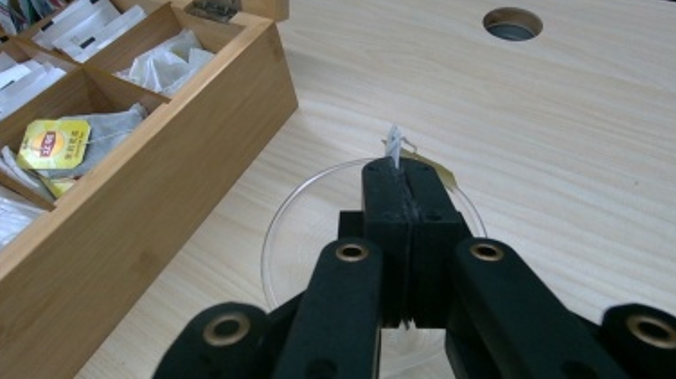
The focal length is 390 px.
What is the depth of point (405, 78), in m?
0.305
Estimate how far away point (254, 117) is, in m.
0.252
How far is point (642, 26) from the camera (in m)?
0.323
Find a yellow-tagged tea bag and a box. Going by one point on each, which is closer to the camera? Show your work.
Yellow-tagged tea bag: pixel (53, 149), depth ≈ 20.2 cm
Box: pixel (65, 279), depth ≈ 17.1 cm
Compare the depths: 17.1 < 20.2
Closer: box
